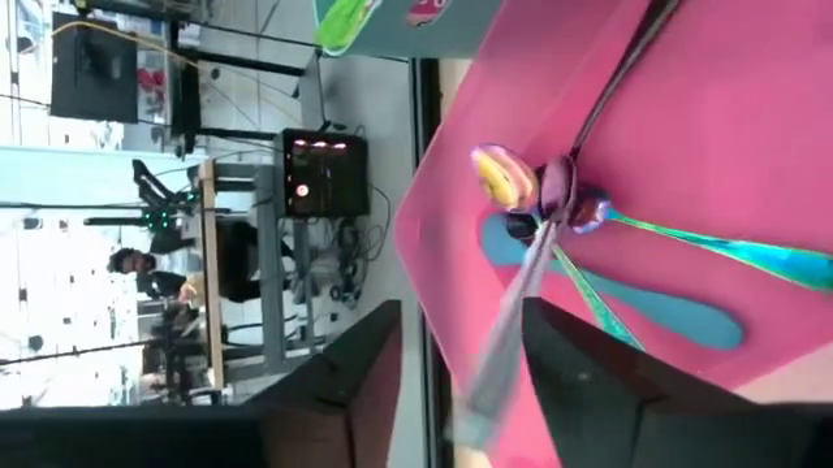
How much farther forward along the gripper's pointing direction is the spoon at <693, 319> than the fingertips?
8.0 centimetres more.
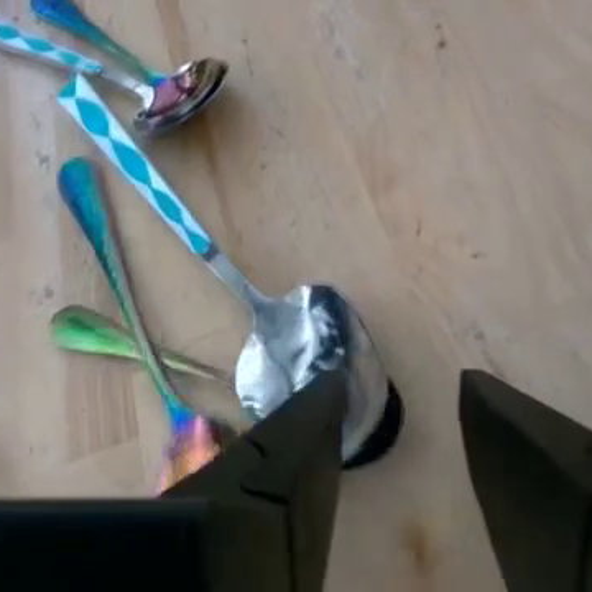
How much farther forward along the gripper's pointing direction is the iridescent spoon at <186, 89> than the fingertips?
10.8 centimetres more.
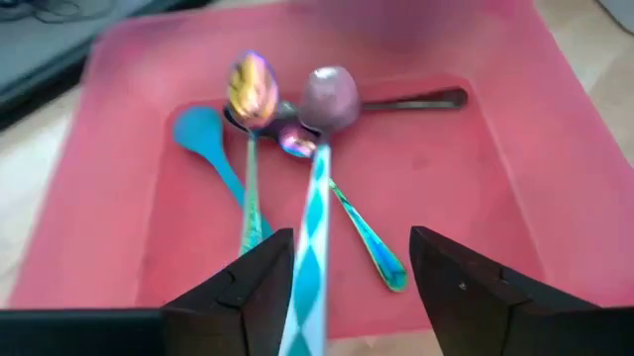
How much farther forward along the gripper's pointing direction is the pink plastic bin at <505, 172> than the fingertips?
10.3 centimetres more.
